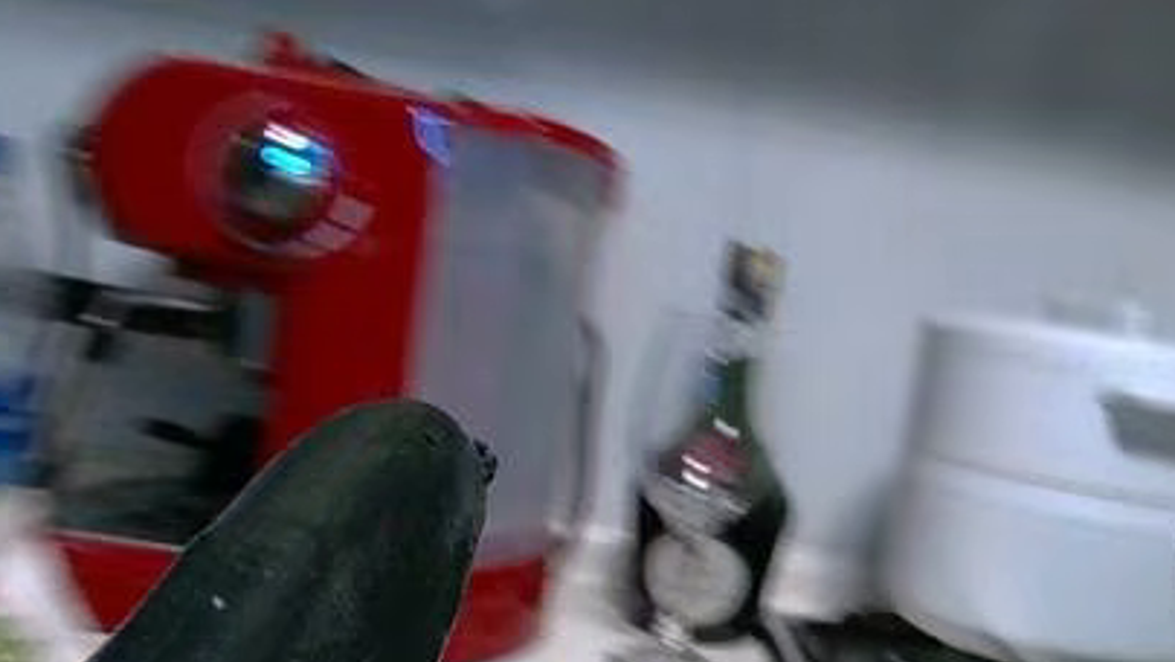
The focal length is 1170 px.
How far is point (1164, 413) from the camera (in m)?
0.556
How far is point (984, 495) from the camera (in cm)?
58.2
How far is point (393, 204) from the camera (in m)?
0.533
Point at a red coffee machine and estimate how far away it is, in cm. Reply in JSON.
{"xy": [375, 242], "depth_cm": 53.4}
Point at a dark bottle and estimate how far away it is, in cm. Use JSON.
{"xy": [723, 445], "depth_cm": 65.5}
